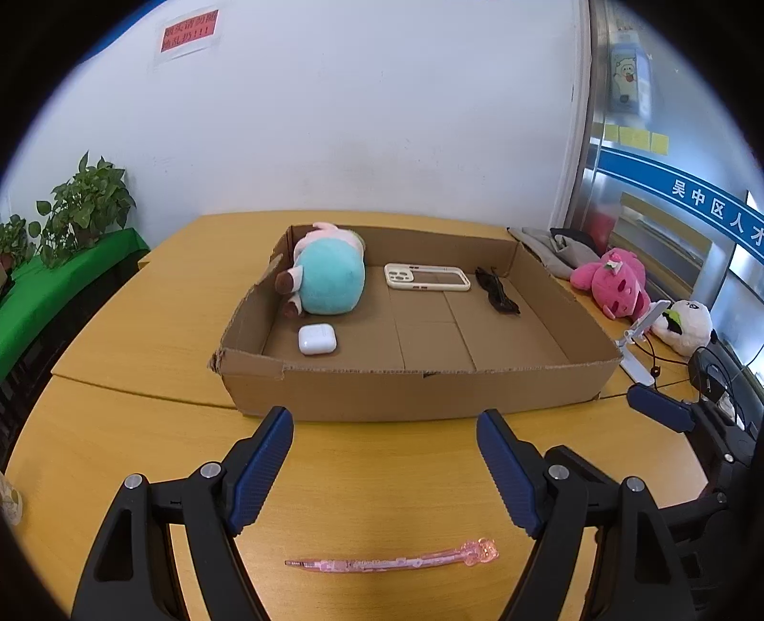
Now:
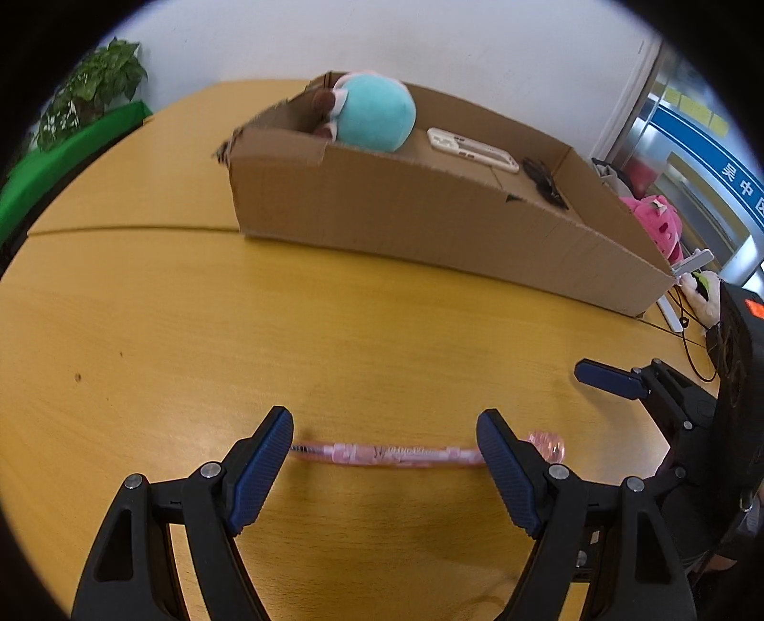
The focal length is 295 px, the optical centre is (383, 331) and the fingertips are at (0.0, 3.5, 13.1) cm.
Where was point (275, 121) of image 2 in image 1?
[248, 311]
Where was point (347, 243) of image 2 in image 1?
[318, 418]
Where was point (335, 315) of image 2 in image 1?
[316, 474]
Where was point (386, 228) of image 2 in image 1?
[341, 408]
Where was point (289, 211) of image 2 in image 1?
[270, 403]
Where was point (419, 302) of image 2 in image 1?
[377, 455]
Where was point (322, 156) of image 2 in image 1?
[283, 375]
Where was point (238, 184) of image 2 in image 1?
[230, 387]
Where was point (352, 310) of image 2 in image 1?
[328, 469]
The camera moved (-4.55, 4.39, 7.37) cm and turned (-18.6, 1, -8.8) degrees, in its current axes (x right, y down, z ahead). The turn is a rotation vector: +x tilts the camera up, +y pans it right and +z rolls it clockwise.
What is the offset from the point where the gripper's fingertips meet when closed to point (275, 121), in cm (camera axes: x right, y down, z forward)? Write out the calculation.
In image 1: (248, 311)
Lens distortion: too large to triangulate
Depth by eye ~ 18.9 cm
Right of the camera ~ -9.1 cm
Down from the camera ~ -17.7 cm
Offset = (right, down, depth) - fingertips = (-9.1, -17.7, 18.9) - (0.0, 3.5, 13.1) = (-9.1, -21.2, 5.8) cm
Between the fingers? no
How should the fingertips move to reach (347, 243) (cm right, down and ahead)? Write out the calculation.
In image 1: (318, 418)
Lens distortion: too large to triangulate
Depth by eye ~ 19.4 cm
Right of the camera ~ -2.5 cm
Down from the camera ~ -6.0 cm
Offset = (right, down, depth) - fingertips = (-2.5, -6.0, 19.4) - (0.0, 3.5, 13.1) = (-2.5, -9.5, 6.3) cm
Between the fingers? no
